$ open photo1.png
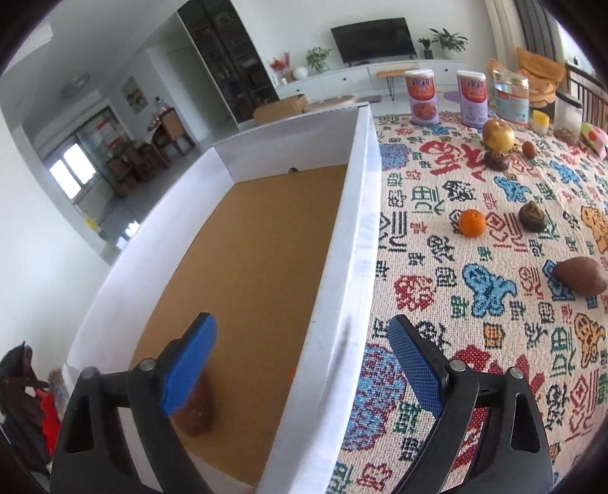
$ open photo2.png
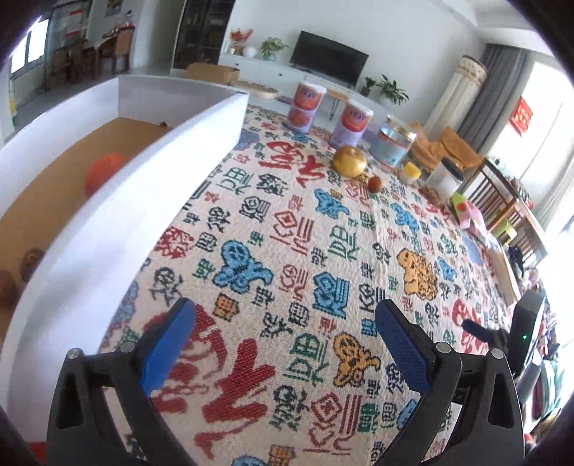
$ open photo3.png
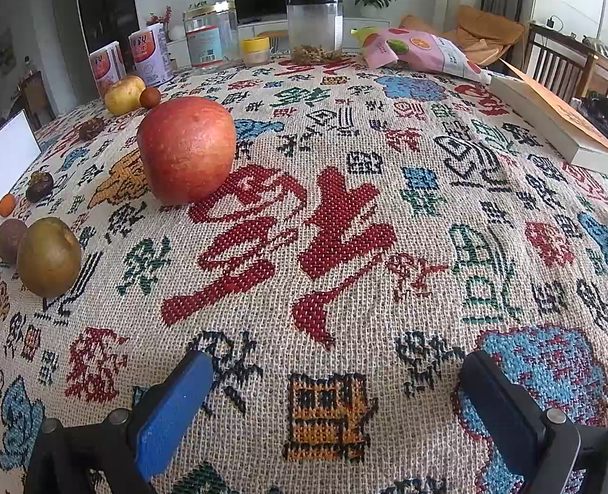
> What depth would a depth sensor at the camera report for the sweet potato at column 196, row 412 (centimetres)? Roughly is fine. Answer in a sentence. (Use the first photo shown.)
The depth is 17 cm.
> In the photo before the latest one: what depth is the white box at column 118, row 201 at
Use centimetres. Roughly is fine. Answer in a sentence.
The camera is 12 cm from the white box at column 118, row 201.
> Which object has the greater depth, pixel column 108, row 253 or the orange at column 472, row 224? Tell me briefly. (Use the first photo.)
Farther: pixel column 108, row 253
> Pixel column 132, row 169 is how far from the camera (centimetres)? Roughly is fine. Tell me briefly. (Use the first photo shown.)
355 cm or so.
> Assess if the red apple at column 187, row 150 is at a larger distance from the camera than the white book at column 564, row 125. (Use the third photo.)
No
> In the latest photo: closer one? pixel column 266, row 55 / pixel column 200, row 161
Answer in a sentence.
That would be pixel column 200, row 161.
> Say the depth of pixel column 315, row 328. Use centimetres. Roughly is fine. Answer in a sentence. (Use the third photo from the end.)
Its depth is about 10 cm.
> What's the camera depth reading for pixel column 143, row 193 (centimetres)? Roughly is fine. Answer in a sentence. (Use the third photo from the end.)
It's roughly 303 cm from the lens.
